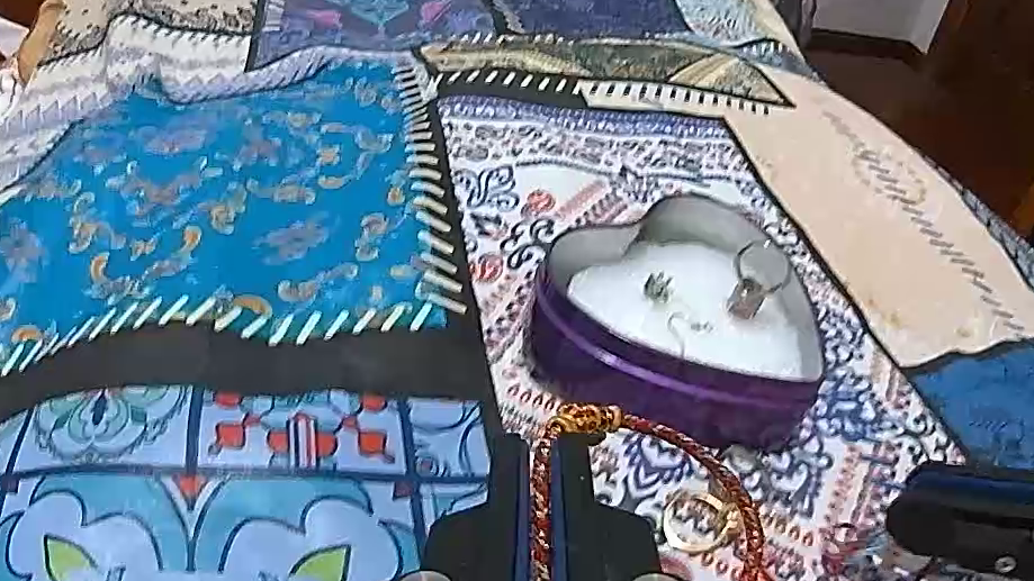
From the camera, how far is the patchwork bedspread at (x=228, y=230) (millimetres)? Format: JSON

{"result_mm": 259}

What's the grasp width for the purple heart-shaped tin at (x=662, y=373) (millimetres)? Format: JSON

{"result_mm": 98}

